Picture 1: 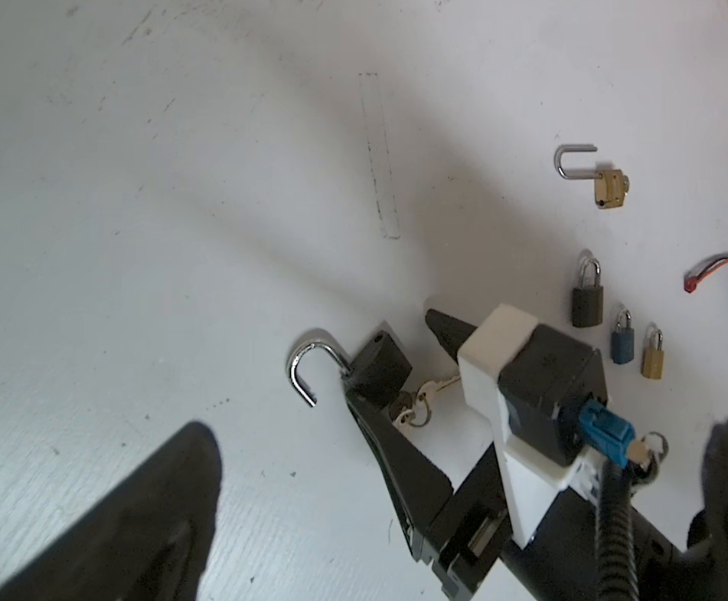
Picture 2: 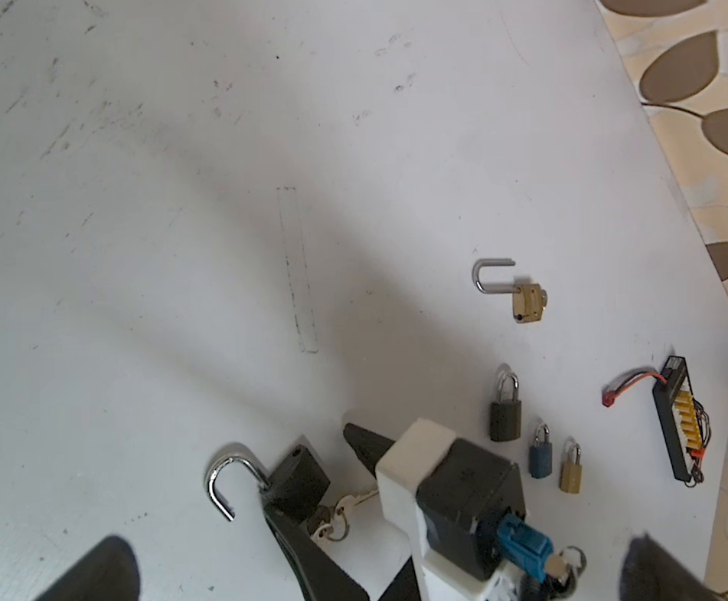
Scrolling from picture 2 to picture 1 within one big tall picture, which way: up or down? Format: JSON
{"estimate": "down"}
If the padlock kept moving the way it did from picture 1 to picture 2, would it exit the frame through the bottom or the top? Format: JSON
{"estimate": "the bottom"}
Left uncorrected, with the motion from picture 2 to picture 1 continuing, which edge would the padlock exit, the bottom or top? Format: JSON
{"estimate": "top"}
